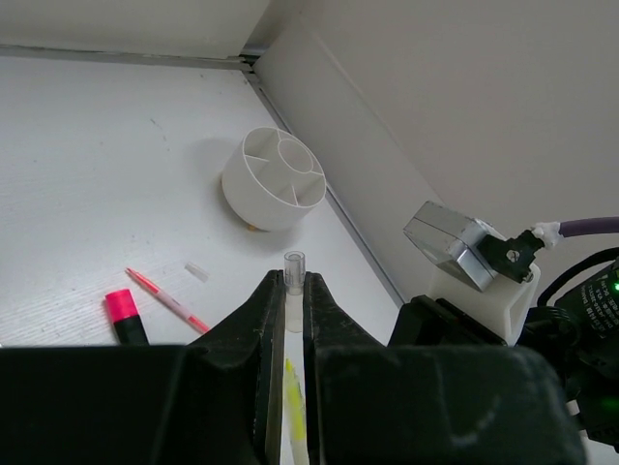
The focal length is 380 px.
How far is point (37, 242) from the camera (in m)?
0.401
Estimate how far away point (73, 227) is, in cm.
43.1
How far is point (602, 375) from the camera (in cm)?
22.0
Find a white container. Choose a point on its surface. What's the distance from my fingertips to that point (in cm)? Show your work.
Where the fingertips would meet: at (297, 279), depth ≈ 14.9 cm
White container: at (274, 183), depth ≈ 56.1 cm
Forward = object depth - fingertip depth = 56.1 - 14.9 = 41.2 cm
Right of the fingertips ≈ -5.0 cm
Down from the fingertips ≈ -9.7 cm
Distance = √(forward² + right² + down²) = √(41.2² + (-5.0)² + (-9.7)²) = 42.6 cm
